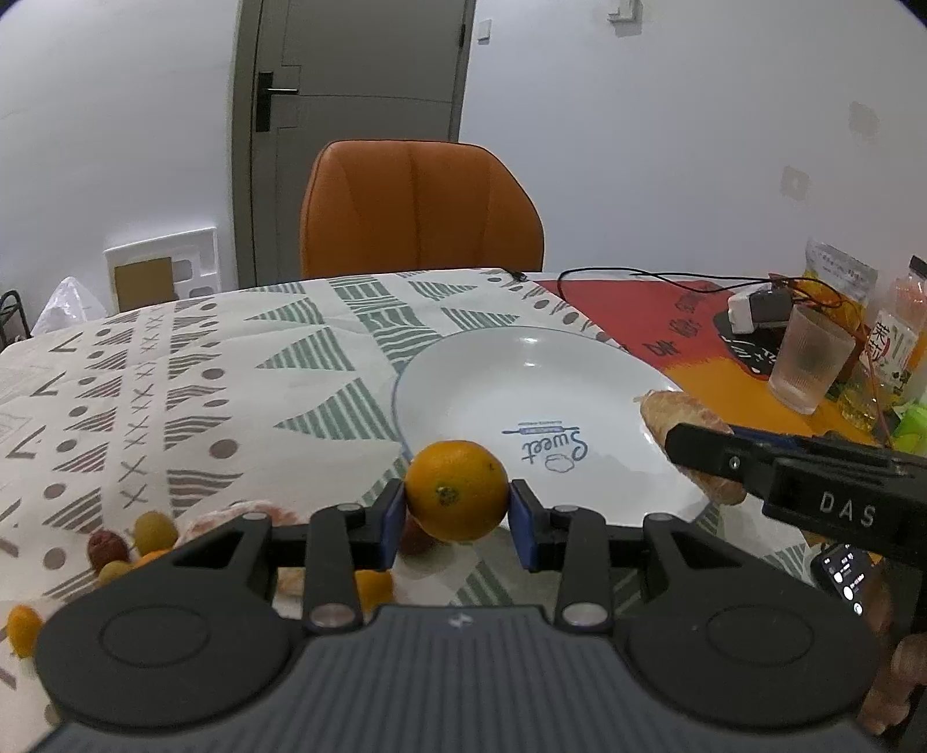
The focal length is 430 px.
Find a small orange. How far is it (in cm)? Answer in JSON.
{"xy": [456, 490], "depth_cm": 13.8}
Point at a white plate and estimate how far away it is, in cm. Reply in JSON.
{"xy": [463, 376], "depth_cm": 30.2}
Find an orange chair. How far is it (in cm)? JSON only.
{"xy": [419, 208], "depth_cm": 76.0}
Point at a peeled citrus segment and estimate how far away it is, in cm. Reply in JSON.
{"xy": [672, 415], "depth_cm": 18.4}
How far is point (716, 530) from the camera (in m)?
0.229
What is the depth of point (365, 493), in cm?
23.2
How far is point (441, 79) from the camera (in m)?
1.403
